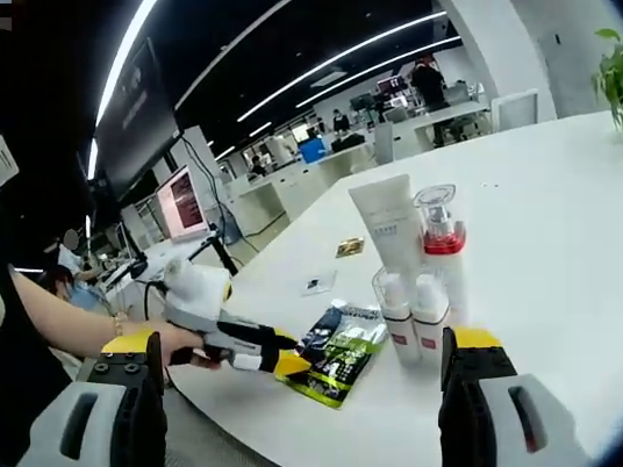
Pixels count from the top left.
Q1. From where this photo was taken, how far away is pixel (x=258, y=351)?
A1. 10.1 in

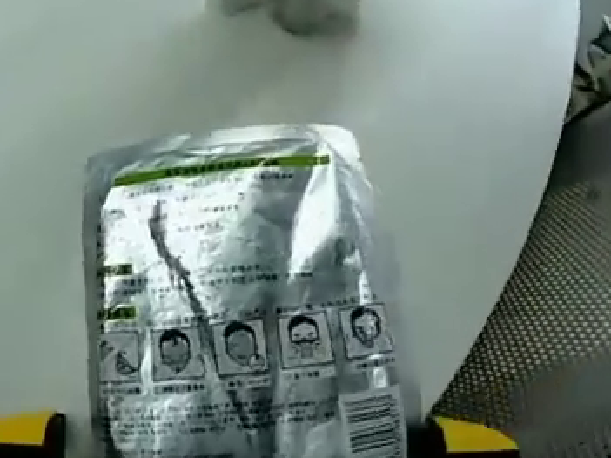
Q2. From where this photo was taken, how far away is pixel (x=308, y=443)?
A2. 4.2 in

